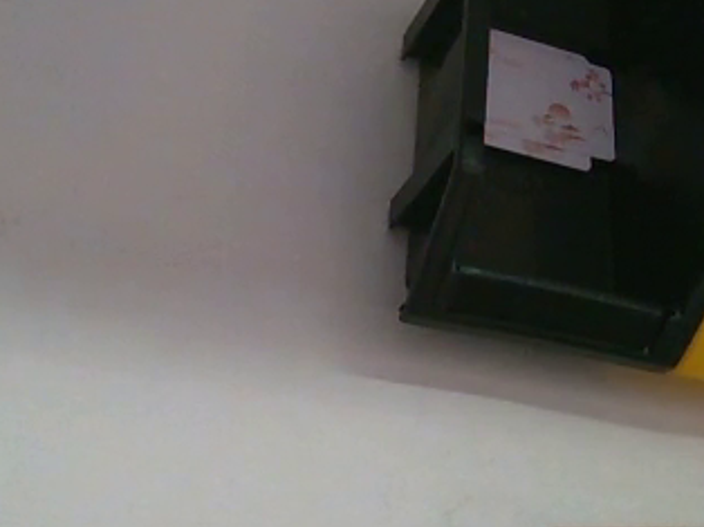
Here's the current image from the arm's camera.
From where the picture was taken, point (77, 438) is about 30.9 cm away.
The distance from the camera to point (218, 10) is 40.0 cm.
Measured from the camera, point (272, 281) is 35.6 cm away.
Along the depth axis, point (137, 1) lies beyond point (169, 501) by 7.8 cm.
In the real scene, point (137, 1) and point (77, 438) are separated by 19.4 cm, point to point.
